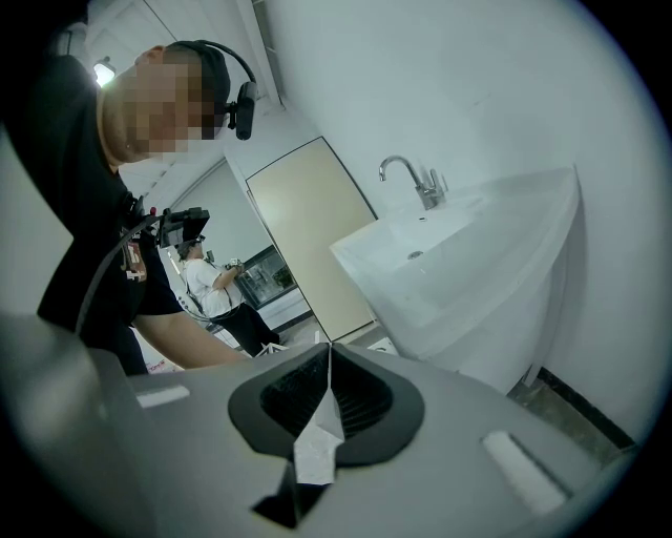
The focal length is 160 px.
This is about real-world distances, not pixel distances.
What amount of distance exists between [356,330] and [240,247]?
71.07 inches

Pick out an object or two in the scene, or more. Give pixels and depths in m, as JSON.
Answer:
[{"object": "faucet", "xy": [415, 180], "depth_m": 0.546}]

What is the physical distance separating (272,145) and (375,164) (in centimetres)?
143.1

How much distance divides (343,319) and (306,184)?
1.25m

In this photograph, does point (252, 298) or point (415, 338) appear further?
point (252, 298)

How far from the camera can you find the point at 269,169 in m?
1.29

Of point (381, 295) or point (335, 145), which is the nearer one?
point (381, 295)

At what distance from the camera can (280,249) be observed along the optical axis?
1.35 metres

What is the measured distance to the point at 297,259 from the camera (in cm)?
135.5

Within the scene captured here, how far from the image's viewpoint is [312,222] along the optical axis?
132.6 cm

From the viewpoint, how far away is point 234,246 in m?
1.99

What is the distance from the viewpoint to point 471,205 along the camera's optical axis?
1.144 feet

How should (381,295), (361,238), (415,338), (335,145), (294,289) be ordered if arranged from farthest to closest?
(294,289) > (335,145) > (361,238) > (381,295) > (415,338)

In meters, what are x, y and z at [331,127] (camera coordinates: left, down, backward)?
(0.006, -1.101, -1.017)

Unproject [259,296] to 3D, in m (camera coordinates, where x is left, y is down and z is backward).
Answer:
(1.100, 0.443, -2.295)

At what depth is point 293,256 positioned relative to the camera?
135.5 centimetres

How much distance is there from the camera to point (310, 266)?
1.36 meters

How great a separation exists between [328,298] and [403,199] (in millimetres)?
971
